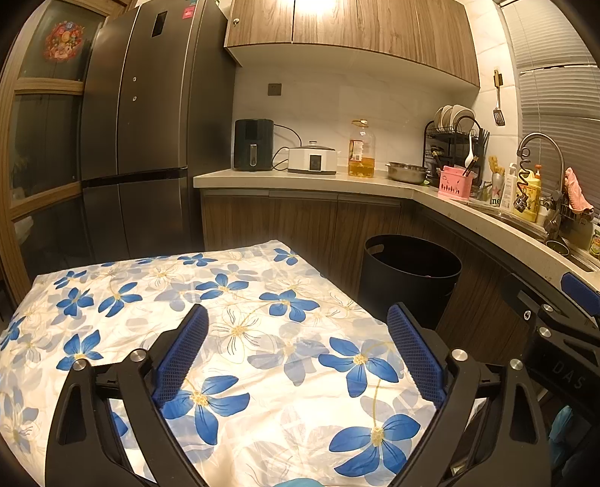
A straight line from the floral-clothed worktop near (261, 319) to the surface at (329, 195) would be 73.1 centimeters long.
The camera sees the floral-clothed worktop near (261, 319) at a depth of 34.2 centimeters.
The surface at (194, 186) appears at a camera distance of 93.8 centimeters.
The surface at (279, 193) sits 97.4 centimeters from the camera.
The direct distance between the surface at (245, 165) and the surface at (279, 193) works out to 36.1 centimeters.
